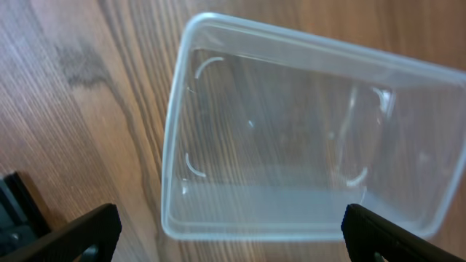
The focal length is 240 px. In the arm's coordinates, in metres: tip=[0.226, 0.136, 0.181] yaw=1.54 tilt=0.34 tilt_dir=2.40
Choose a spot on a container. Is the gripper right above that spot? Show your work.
Container: pixel (316, 126)
Going straight down, the gripper lands at: (195, 127)
Error right in the image ~ 0.162 m
Error up in the image ~ -0.004 m
Image right, in the arm's axes = (cos(yaw), sin(yaw)) = (cos(1.54), sin(1.54)) = (0.031, 1.000)
Image up, in the arm's axes = (-sin(yaw), cos(yaw)) = (-1.000, 0.031)
Move = error right * image right + error up * image up = 0.162 * (0.031, 1.000) + (-0.004) * (-1.000, 0.031) = (0.009, 0.162) m
Goal = tip + move = (0.226, 0.136) + (0.009, 0.162) = (0.235, 0.298) m
Distance to move = sqrt(0.009**2 + 0.162**2) = 0.162 m
Lined up (within 0.02 m)? 0.162 >= 0.02, so no
